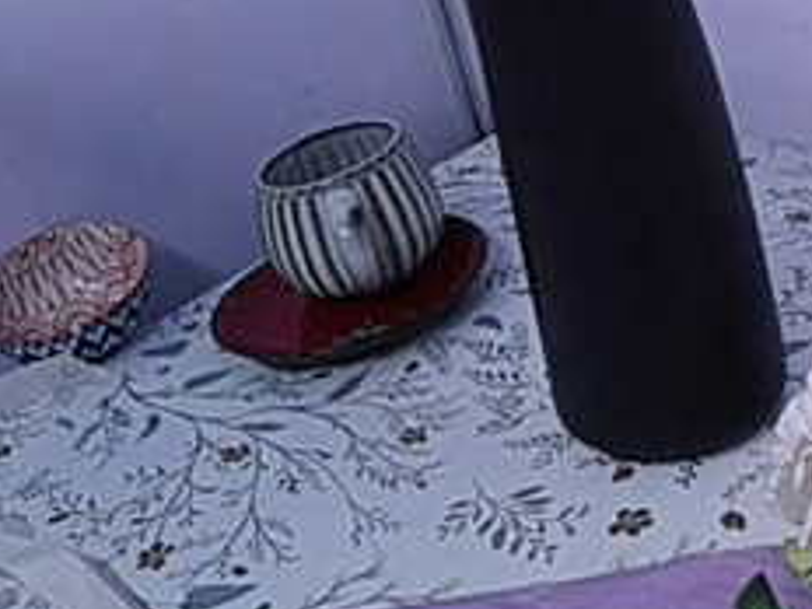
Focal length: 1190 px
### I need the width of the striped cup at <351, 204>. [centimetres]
roughly 9.3 centimetres

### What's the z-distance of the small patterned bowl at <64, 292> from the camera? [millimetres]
roughly 713 millimetres

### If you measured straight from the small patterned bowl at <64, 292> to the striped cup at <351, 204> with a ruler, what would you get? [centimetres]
roughly 22.1 centimetres

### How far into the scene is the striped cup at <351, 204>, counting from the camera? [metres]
roughly 0.580 metres

